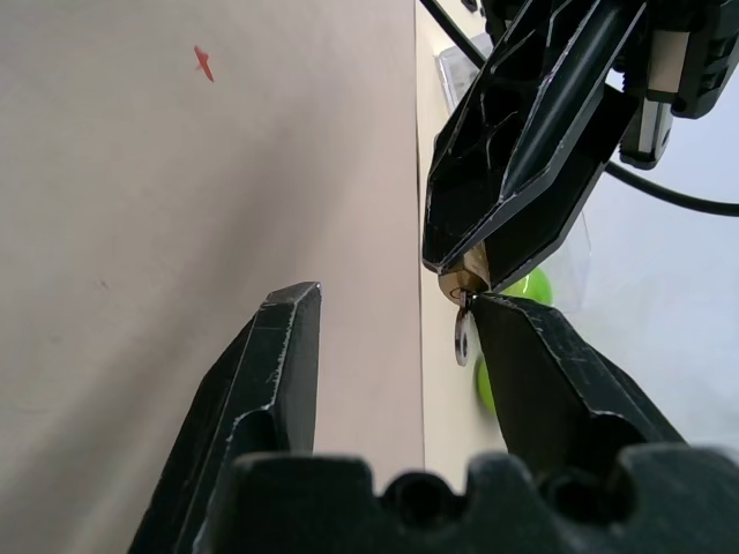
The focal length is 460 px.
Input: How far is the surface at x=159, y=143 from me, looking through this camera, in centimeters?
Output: Maybe 19.4 centimeters.
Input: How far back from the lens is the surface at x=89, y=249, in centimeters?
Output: Its depth is about 15.9 centimeters.
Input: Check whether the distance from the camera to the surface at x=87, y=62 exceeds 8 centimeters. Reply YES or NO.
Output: YES
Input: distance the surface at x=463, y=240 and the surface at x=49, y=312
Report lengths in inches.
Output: I'd say 5.2 inches.
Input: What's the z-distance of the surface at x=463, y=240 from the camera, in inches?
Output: Roughly 4.0 inches.
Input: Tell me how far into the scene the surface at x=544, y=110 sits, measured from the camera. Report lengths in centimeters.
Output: About 9.3 centimeters.
